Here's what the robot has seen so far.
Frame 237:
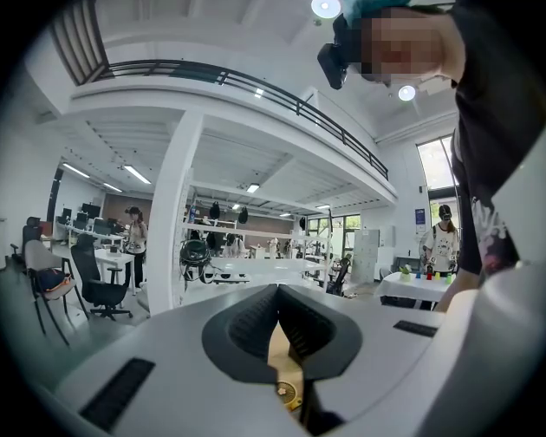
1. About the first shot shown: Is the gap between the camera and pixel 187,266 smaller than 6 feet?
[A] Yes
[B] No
[A] Yes
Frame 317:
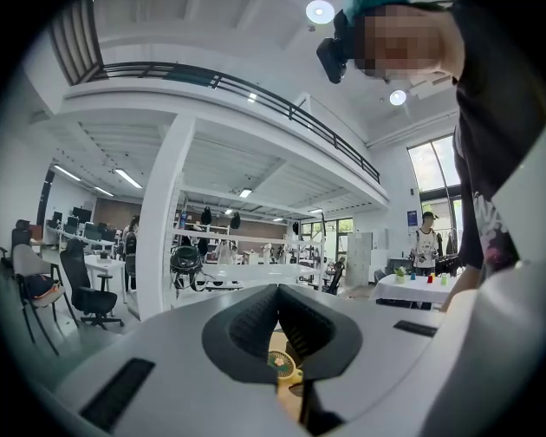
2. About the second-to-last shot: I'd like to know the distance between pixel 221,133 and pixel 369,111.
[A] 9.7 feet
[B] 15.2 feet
[B] 15.2 feet
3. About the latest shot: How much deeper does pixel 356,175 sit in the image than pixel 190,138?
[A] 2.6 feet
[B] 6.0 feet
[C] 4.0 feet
[C] 4.0 feet
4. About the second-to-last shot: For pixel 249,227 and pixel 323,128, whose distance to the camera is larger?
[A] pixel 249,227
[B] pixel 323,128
[A] pixel 249,227
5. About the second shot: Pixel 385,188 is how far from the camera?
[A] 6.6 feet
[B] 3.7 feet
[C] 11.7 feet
[C] 11.7 feet
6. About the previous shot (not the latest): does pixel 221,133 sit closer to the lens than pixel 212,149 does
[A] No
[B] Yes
[B] Yes
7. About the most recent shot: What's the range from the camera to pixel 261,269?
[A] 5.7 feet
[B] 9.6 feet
[A] 5.7 feet
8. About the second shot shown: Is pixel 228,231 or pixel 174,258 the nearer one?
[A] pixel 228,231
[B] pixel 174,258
[B] pixel 174,258
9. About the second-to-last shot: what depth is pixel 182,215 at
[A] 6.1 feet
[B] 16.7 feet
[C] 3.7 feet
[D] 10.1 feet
[C] 3.7 feet
